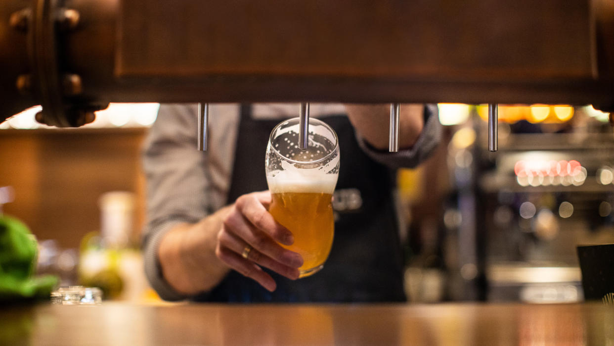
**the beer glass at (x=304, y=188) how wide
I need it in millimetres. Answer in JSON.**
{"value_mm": 73}

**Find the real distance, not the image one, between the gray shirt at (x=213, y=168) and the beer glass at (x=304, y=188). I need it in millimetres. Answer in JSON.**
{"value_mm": 414}

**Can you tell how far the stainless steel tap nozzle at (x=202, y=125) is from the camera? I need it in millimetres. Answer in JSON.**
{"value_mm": 804}

